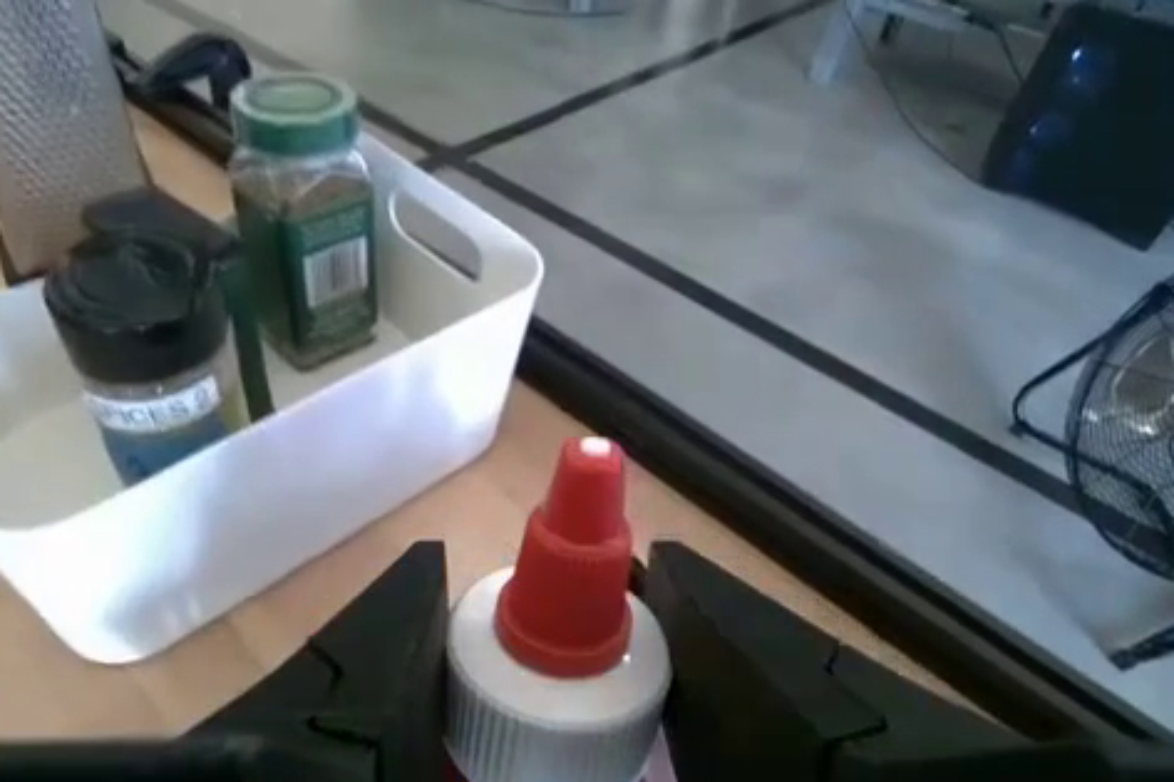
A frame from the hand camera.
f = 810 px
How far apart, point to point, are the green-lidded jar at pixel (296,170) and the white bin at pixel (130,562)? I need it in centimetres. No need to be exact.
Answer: 15 centimetres
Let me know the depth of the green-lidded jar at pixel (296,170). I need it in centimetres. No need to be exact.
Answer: 29 centimetres
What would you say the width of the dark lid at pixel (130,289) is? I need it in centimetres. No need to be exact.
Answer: 4 centimetres
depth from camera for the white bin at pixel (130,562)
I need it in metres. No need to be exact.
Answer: 0.22 metres
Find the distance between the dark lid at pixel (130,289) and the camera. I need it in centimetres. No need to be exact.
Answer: 21 centimetres
